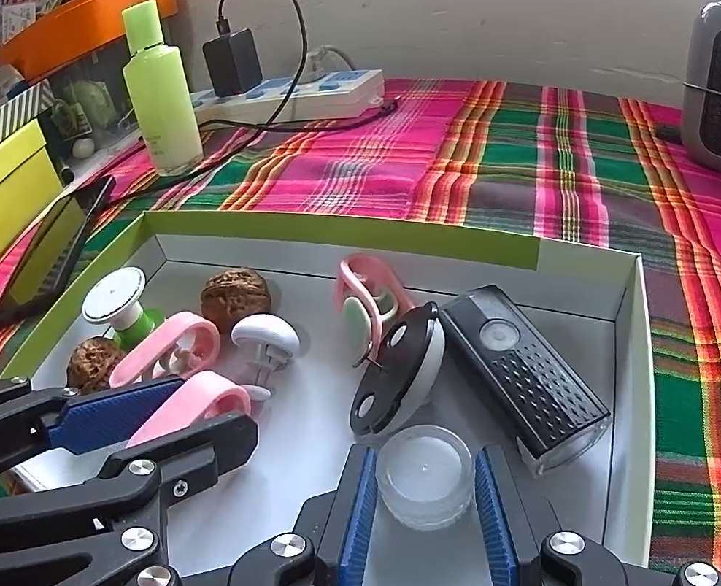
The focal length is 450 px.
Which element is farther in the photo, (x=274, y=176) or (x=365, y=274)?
(x=274, y=176)

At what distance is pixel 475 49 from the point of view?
466mm

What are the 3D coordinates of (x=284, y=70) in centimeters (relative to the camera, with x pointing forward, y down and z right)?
(56.3, -30.8, -11.2)

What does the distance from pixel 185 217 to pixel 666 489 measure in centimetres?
23.6

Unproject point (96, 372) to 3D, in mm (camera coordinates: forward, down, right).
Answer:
(159, 28, -109)

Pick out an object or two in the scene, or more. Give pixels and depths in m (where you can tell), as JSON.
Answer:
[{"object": "small clear round jar", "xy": [425, 476]}, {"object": "black disc", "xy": [395, 371], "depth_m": 0.131}, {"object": "black bike light", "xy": [523, 379], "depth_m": 0.122}]

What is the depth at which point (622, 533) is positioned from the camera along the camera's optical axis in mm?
86

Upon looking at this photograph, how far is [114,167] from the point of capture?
0.432 m

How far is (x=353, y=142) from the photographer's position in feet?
1.053

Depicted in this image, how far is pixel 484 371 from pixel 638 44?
48.0 centimetres

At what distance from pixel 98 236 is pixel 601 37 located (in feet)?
1.741

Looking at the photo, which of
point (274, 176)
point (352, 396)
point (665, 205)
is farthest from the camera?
point (274, 176)

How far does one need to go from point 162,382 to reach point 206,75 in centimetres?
61.3

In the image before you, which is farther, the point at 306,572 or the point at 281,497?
the point at 281,497

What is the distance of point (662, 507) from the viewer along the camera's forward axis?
10.3cm

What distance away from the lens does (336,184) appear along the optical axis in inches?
10.87

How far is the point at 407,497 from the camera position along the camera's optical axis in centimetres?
10.5

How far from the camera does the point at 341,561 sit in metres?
0.071
